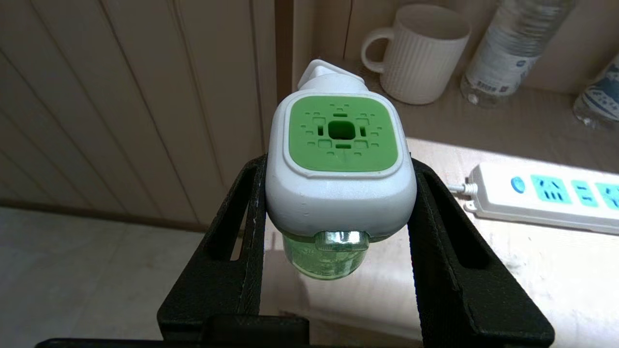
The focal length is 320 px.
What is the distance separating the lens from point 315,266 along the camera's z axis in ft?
0.460
